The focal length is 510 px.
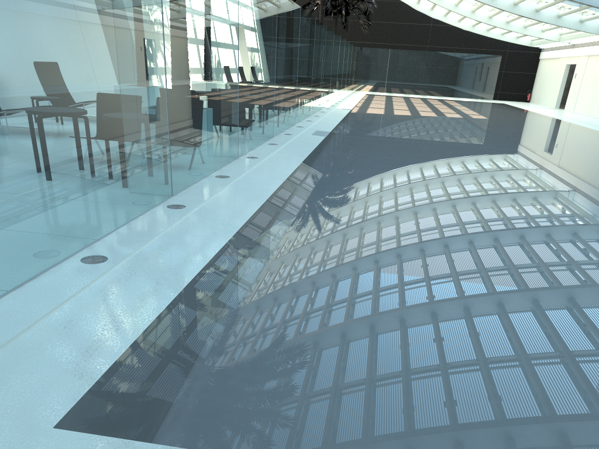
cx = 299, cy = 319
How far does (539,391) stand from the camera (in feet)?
8.83

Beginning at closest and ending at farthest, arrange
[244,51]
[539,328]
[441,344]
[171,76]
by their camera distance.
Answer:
[441,344]
[539,328]
[171,76]
[244,51]

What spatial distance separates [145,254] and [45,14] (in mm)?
1715

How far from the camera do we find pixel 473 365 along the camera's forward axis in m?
2.90

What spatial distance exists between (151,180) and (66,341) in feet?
9.20

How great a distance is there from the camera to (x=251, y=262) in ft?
13.6

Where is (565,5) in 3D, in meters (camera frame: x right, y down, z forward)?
(11.06, -13.06, 21.21)

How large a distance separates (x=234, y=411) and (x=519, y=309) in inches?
90.5

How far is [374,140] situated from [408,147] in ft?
3.48

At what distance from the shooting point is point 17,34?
3.09 meters

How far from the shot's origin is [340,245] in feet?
15.4

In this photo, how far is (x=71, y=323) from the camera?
302cm

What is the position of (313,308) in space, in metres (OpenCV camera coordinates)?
(0.09, -0.07, 3.44)

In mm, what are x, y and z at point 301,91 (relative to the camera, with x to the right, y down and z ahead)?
(55, -6134, 13722)

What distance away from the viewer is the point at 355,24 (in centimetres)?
3398

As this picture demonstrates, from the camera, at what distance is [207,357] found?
110 inches

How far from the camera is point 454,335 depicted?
10.5 ft

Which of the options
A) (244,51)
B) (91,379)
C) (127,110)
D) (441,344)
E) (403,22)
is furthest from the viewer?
(403,22)

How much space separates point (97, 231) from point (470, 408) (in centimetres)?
330

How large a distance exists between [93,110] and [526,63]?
3698 centimetres

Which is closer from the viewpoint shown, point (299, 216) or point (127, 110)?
point (127, 110)

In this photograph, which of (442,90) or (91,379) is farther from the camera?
(442,90)

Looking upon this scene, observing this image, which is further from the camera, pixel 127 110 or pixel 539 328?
pixel 127 110
